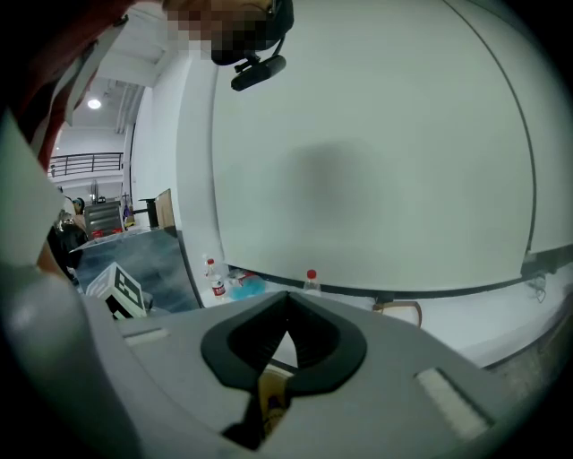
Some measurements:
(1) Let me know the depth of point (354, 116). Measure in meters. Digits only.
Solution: 0.35
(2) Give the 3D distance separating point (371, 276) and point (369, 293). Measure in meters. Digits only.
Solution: 0.18
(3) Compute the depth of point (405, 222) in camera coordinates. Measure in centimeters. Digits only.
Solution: 36
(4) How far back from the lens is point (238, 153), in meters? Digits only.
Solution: 0.59
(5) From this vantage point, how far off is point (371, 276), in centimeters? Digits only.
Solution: 43
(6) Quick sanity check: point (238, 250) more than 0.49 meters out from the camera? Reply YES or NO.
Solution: YES.
